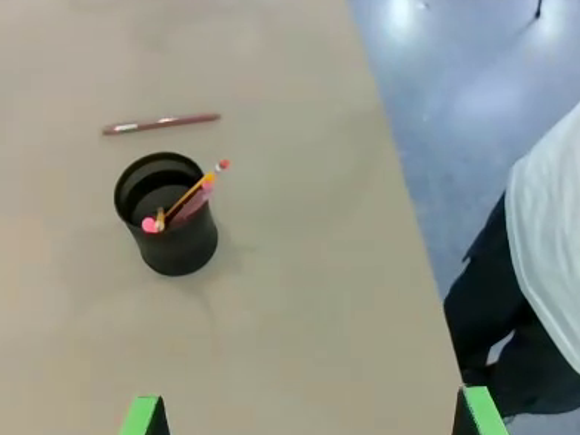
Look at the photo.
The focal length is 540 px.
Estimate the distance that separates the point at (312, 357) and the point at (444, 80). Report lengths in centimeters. Approximately 166.6 cm.
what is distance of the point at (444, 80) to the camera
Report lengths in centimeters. Approximately 192.1 cm.
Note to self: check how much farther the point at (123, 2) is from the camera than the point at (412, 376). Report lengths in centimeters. Approximately 24.9 cm.
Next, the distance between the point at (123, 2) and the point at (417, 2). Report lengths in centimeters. Approximately 172.1 cm.
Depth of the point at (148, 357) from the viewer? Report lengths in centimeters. Approximately 48.7 cm.
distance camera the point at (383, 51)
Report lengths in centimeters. Approximately 197.9 cm.
